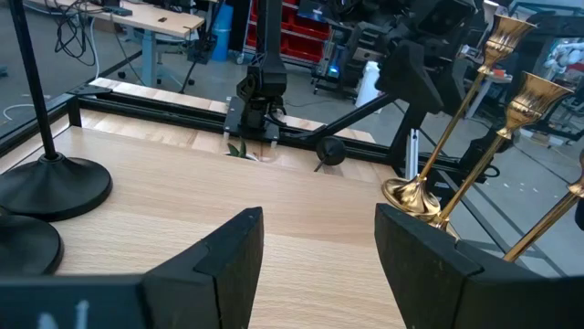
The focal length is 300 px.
does the brass candle stick holder at <406, 193> fall within 10 centimetres of gripper tips
Write 1 for yes and 0 for no. 0
